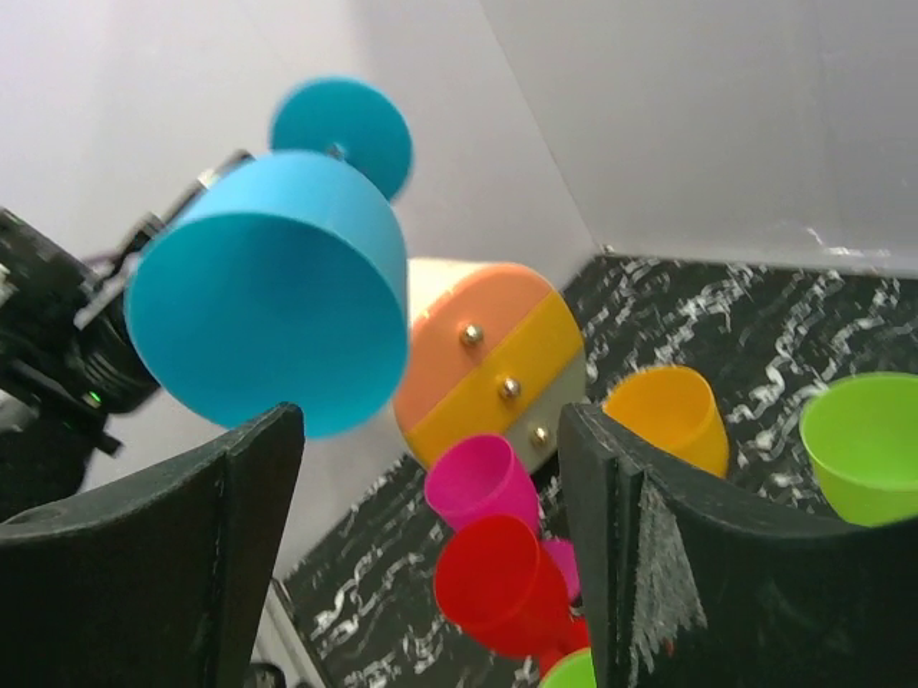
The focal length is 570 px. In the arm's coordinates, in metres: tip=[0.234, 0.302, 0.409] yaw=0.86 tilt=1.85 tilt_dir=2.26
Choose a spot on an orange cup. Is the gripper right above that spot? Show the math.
Orange cup: at (664, 402)
Where the gripper would land: below the picture
Error right in the picture ≈ 0.064 m
Error up in the picture ≈ 0.243 m
Picture right, in the arm's axes = (cos(yaw), sin(yaw)) = (cos(0.86), sin(0.86)) = (0.652, 0.758)
Picture up, in the arm's axes = (-sin(yaw), cos(yaw)) = (-0.758, 0.652)
Move = error right · picture right + error up · picture up = 0.064 · (0.652, 0.758) + 0.243 · (-0.758, 0.652) = (-0.142, 0.207) m
Target = tip + move = (0.234, 0.302) + (-0.142, 0.207) = (0.092, 0.509) m
Length of the move = √((-0.142)² + 0.207²) = 0.251 m
Lined up (within 0.02 m)? 0.251 ≥ 0.02, so no
